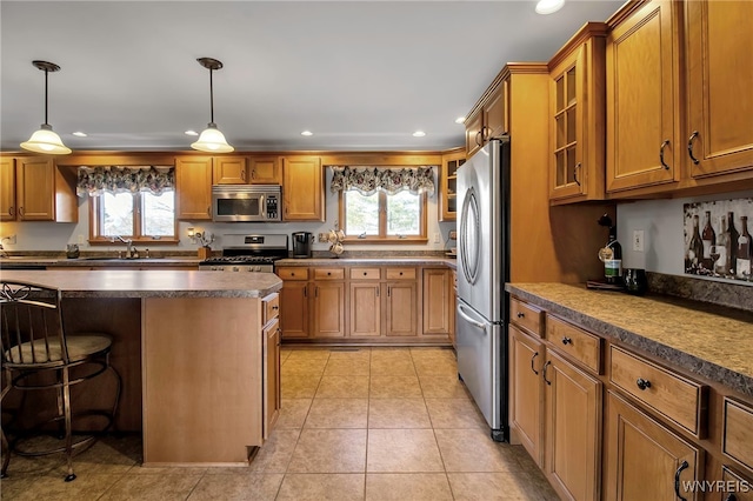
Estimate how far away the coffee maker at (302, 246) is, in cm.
428.9
